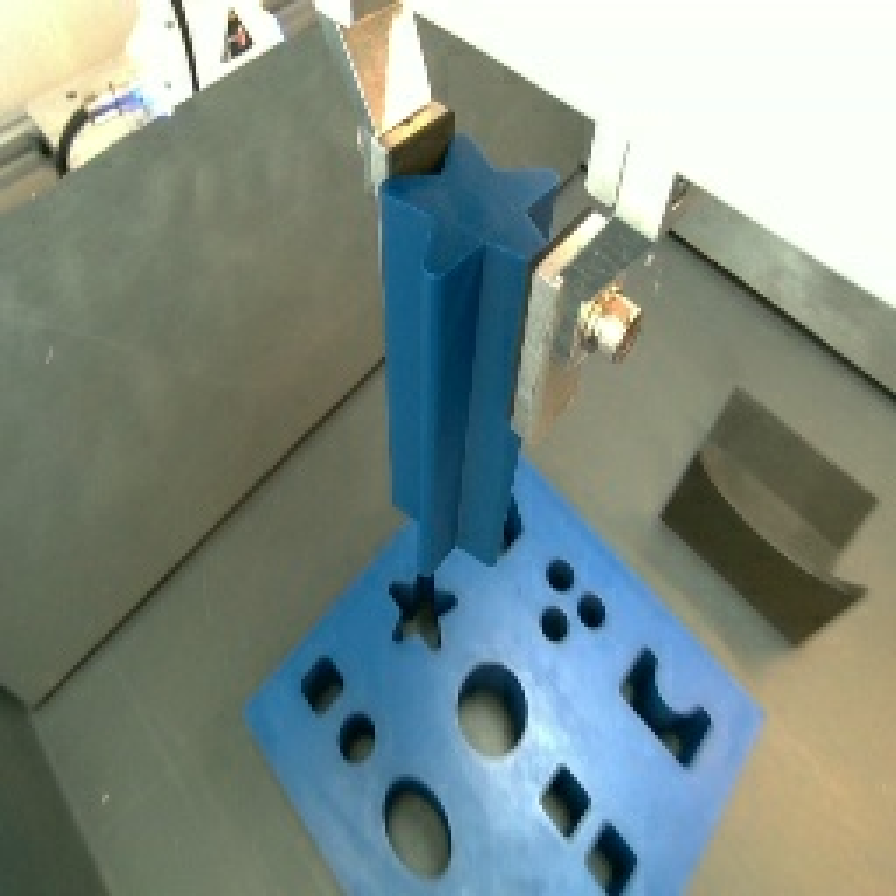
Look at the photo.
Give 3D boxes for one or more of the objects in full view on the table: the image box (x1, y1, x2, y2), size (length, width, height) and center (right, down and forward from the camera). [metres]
dark gray curved block: [662, 392, 875, 644]; [0.118, 0.113, 0.063]; [0.252, 0.031, 0.426] m

